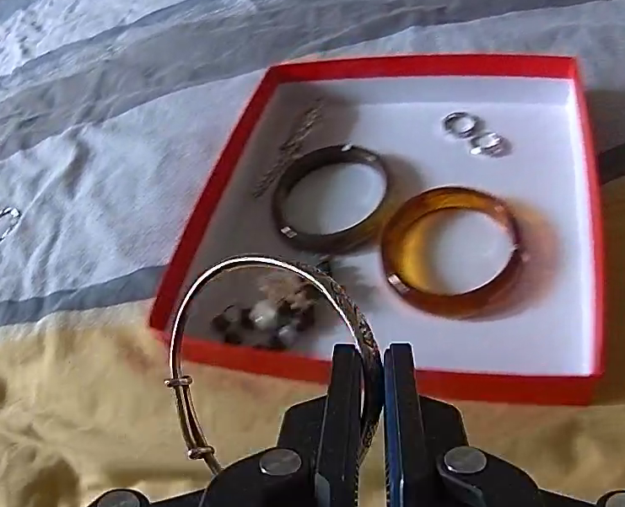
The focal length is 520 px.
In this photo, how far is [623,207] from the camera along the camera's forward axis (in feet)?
0.792

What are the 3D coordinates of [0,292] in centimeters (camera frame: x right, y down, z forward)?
(-23.8, 3.2, 34.4)

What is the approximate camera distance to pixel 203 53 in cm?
46.9

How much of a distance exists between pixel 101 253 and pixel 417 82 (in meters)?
0.240

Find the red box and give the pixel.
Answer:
(592, 242)

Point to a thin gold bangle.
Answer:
(267, 327)

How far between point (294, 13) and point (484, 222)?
32.0 centimetres

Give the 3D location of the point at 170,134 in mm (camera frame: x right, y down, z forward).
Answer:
(-113, -92, 393)

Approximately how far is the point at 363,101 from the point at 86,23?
54.9cm

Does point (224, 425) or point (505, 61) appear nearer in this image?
point (224, 425)

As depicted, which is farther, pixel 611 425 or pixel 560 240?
pixel 560 240

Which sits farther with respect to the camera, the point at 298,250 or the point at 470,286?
the point at 298,250

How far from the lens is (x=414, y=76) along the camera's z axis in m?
0.320

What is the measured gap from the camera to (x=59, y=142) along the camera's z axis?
17.37 inches

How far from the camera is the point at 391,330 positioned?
0.248 meters

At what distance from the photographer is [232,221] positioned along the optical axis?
1.004 feet

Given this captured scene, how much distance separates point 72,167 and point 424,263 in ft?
1.025

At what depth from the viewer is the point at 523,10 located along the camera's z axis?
1.247 ft

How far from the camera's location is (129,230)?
339 mm
